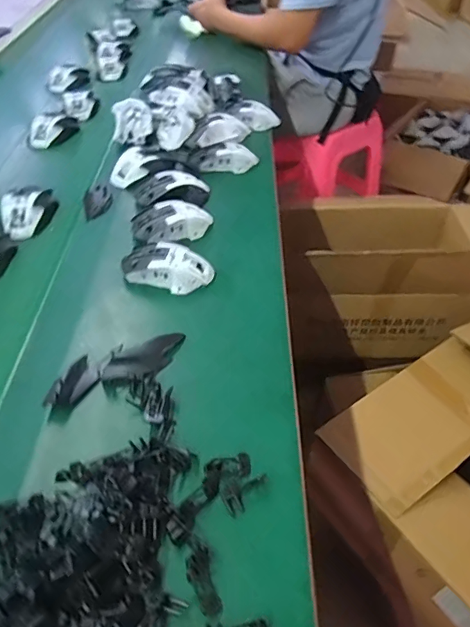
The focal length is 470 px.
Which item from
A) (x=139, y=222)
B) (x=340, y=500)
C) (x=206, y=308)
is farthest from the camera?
(x=340, y=500)

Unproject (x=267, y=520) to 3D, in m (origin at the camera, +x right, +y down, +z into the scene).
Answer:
(0.028, 0.181, 0.415)

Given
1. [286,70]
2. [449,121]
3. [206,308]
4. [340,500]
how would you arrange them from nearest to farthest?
[206,308]
[340,500]
[286,70]
[449,121]

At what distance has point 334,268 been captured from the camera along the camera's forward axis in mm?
914

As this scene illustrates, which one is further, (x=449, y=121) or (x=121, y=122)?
(x=449, y=121)

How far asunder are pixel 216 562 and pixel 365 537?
0.52 meters

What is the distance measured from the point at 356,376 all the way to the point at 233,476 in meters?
0.76

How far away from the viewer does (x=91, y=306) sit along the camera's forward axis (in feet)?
1.89

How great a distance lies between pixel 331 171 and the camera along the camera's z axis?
4.862 feet

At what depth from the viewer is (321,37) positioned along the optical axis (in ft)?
4.06

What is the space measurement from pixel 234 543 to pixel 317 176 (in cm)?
127.9

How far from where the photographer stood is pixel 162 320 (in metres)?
0.57

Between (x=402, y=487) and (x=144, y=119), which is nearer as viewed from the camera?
(x=402, y=487)

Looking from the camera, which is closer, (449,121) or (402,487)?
(402,487)

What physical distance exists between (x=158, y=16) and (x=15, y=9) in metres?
0.49

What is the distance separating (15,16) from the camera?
1.55 m

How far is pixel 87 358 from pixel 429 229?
41.22 inches

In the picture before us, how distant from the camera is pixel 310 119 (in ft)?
4.42

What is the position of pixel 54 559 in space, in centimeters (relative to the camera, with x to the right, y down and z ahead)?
(-13.3, 18.2, 35.1)

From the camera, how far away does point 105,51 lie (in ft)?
3.70

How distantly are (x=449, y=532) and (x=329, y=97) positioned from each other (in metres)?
1.08

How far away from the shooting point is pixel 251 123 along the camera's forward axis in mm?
914

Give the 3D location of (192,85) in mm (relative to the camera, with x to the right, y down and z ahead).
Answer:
(-83, -450, 937)
